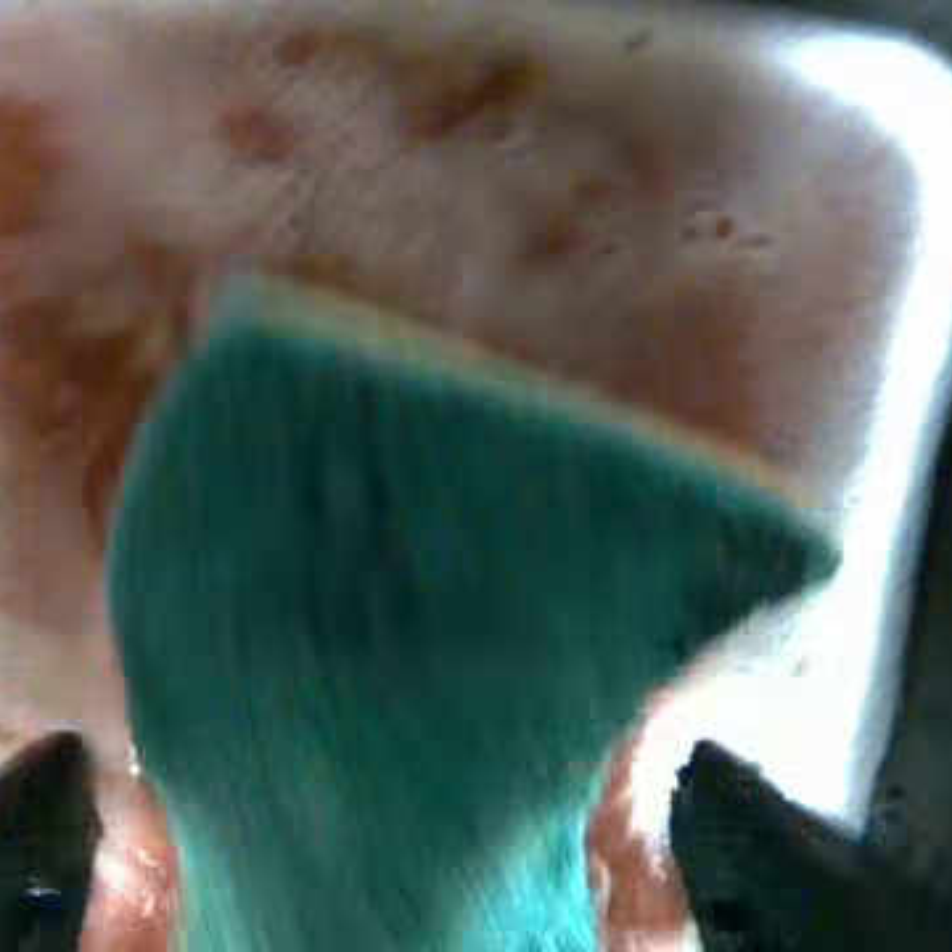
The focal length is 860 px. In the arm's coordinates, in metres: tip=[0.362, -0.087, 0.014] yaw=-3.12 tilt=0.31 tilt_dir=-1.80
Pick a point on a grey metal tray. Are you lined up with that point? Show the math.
Grey metal tray: pixel (802, 186)
Going straight down, the gripper lands at: (368, 735)
Error right in the picture ≈ 0.051 m
Error up in the picture ≈ 0.067 m
Picture right, in the arm's axes = (cos(yaw), sin(yaw)) = (cos(-3.12), sin(-3.12)) = (-1.000, -0.022)
Picture up, in the arm's axes = (-sin(yaw), cos(yaw)) = (0.022, -1.000)
Move = error right × picture right + error up × picture up = 0.051 × (-1.000, -0.022) + 0.067 × (0.022, -1.000) = (-0.050, -0.068) m
Goal = tip + move = (0.362, -0.087) + (-0.050, -0.068) = (0.312, -0.155) m
Distance to move = √((-0.050)² + (-0.068)²) = 0.084 m
Lined up (within 0.02 m)? 0.084 ≥ 0.02, so no
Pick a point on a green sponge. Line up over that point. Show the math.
Green sponge: pixel (432, 609)
Going straight down, the gripper lands at: (368, 735)
Error right in the picture ≈ 0.007 m
Error up in the picture ≈ 0.016 m
Picture right, in the arm's axes = (cos(yaw), sin(yaw)) = (cos(-3.12), sin(-3.12)) = (-1.000, -0.022)
Picture up, in the arm's axes = (-sin(yaw), cos(yaw)) = (0.022, -1.000)
Move = error right × picture right + error up × picture up = 0.007 × (-1.000, -0.022) + 0.016 × (0.022, -1.000) = (-0.007, -0.016) m
Goal = tip + move = (0.362, -0.087) + (-0.007, -0.016) = (0.355, -0.103) m
Distance to move = √((-0.007)² + (-0.016)²) = 0.017 m
Lined up before moving (within 0.02 m)? 0.017 < 0.02, so yes
